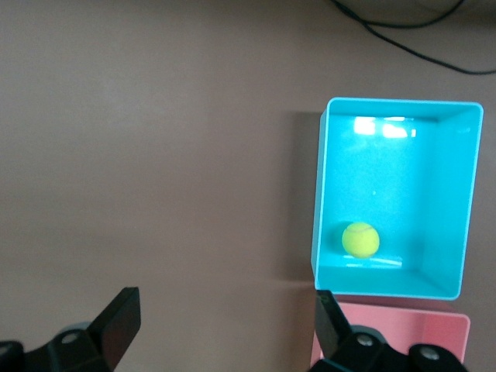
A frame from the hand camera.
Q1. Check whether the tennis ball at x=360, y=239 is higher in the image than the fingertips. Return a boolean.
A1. True.

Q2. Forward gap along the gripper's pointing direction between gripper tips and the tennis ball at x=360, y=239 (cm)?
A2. 36.0 cm in the pointing direction.

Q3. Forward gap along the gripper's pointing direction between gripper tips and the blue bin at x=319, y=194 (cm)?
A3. 34.9 cm in the pointing direction.

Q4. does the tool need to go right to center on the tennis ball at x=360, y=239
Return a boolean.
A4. True

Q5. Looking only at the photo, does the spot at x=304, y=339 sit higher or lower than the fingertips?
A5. The spot at x=304, y=339 is lower in the photo.

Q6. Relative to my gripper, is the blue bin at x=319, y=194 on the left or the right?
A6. Pretty sure it's right.

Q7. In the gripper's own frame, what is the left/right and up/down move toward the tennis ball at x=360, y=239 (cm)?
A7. Move the gripper 21.2 cm to the right and 7.6 cm down.

